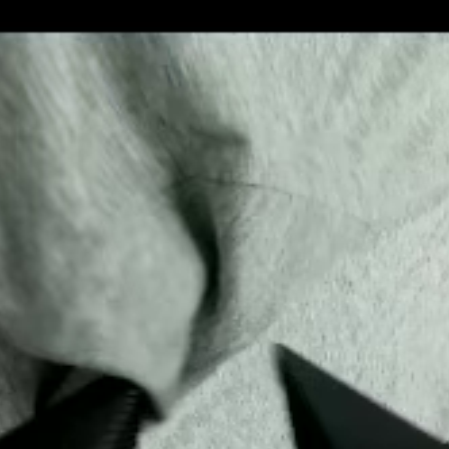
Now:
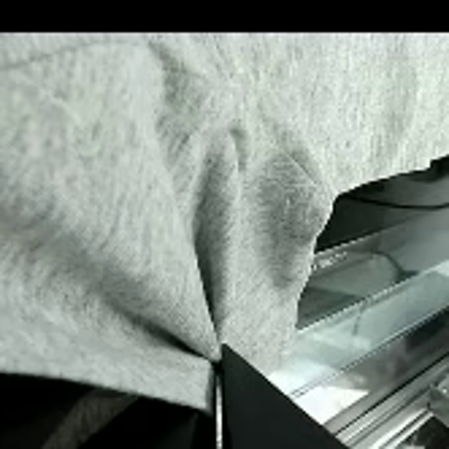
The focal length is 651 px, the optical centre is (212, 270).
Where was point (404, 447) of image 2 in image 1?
out of view
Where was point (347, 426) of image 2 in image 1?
out of view
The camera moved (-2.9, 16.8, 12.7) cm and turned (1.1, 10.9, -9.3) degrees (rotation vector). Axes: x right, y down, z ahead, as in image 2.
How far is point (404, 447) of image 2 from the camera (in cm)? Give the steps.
Match in image 1: out of view, so can't triangulate
Depth ≈ 44.5 cm
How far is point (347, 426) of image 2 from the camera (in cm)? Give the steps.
Match in image 1: out of view, so can't triangulate
Depth ≈ 39.0 cm
